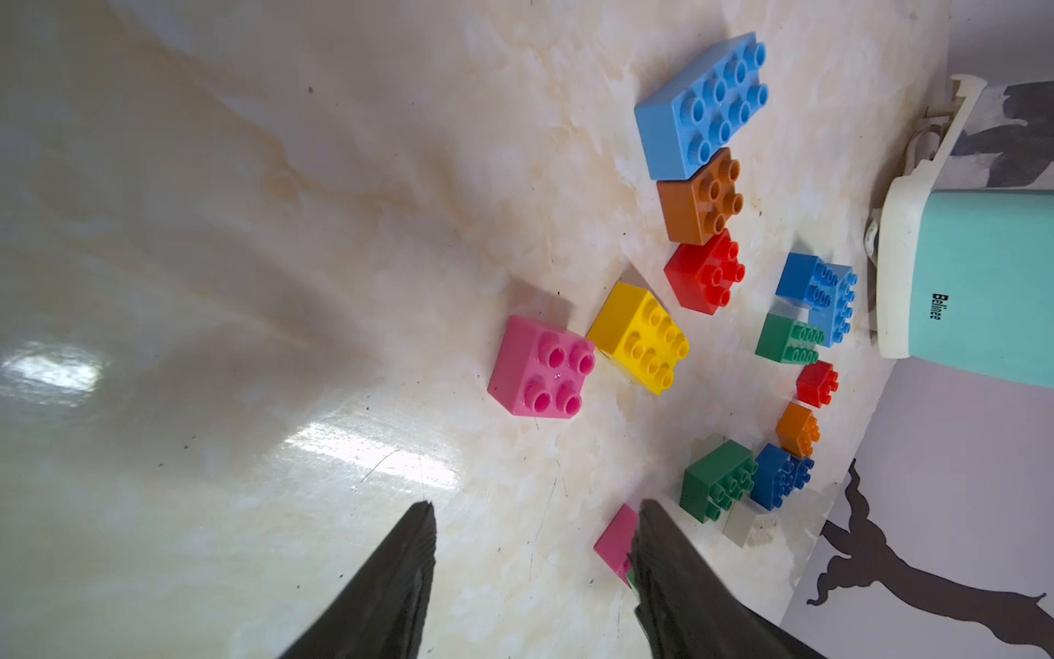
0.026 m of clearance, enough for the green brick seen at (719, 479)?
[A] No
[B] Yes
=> A
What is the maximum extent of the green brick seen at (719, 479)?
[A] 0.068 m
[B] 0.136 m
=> A
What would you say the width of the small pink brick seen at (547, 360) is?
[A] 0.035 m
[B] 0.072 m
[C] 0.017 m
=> A
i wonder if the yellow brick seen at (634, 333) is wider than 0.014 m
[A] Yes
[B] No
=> A
